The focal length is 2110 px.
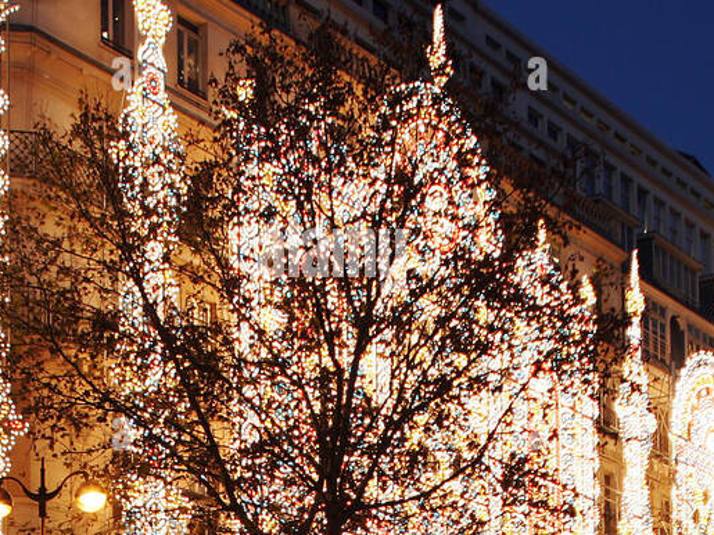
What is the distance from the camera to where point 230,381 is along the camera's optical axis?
3360cm

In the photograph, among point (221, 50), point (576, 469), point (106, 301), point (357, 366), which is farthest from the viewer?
point (576, 469)

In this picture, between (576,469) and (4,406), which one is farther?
(576,469)

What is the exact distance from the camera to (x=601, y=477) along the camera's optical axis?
224 feet

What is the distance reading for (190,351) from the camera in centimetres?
3323

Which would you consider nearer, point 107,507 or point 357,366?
point 357,366

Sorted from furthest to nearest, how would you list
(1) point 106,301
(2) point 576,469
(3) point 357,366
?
(2) point 576,469, (1) point 106,301, (3) point 357,366

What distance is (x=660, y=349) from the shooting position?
250ft

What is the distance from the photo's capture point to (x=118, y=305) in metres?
38.9

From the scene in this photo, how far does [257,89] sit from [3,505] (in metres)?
8.17

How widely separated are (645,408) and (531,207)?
3384cm

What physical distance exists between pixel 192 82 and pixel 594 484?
70.4 feet

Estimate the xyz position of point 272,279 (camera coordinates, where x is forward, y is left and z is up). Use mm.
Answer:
(33554, 1346, -188)

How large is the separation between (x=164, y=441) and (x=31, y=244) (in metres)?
9.57

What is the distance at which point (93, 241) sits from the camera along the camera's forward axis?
35814mm

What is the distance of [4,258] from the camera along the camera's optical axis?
40625 mm

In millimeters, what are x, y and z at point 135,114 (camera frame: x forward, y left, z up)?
(43978, 4621, 3188)

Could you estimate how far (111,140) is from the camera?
36.4 metres

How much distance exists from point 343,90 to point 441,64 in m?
2.12

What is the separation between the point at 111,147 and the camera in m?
41.1

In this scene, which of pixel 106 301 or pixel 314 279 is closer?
pixel 314 279

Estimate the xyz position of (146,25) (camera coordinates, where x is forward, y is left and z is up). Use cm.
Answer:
(4559, 455, 521)

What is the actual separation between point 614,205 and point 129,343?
4732 centimetres
